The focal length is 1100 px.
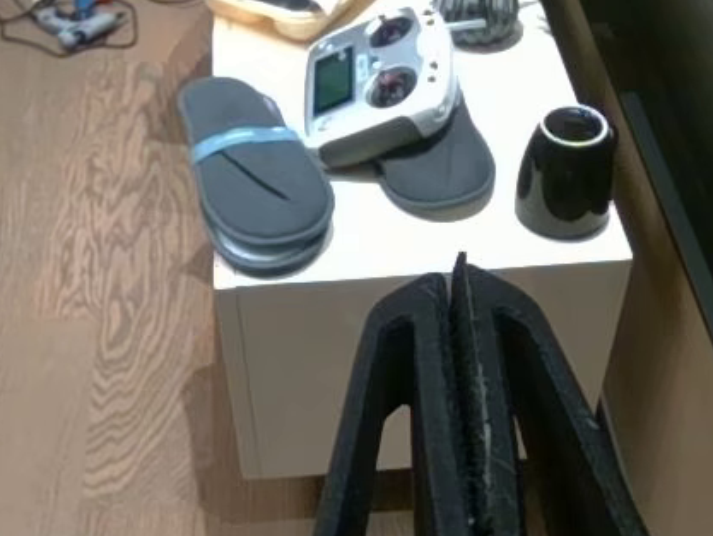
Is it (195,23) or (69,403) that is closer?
(69,403)

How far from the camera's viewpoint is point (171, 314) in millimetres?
1497

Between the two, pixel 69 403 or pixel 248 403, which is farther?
pixel 69 403

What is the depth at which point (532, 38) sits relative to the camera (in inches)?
49.08

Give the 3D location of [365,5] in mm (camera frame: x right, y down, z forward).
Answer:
(10, -301, 1300)

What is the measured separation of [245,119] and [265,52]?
0.165 meters

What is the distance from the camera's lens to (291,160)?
1.026 metres

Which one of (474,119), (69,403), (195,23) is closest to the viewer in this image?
(474,119)

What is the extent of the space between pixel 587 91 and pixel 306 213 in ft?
1.422

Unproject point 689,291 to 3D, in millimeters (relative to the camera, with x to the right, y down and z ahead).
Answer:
(299, 21, 992)

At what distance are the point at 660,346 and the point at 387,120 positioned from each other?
1.129ft

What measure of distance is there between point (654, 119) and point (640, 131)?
0.68 inches

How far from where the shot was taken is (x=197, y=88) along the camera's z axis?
44.61 inches

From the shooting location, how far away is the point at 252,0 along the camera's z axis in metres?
1.213

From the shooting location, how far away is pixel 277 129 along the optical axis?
1.061 meters

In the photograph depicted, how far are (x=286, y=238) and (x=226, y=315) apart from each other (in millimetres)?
95

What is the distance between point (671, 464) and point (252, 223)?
46.2 cm

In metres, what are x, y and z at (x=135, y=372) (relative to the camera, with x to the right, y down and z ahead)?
(-0.284, 0.133, 1.423)

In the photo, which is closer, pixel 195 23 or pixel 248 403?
pixel 248 403

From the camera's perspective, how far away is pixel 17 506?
1.281 metres

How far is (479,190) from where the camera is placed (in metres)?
1.033

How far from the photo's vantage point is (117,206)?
1653 mm

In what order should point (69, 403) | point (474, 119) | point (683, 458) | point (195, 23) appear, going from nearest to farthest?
point (683, 458), point (474, 119), point (69, 403), point (195, 23)
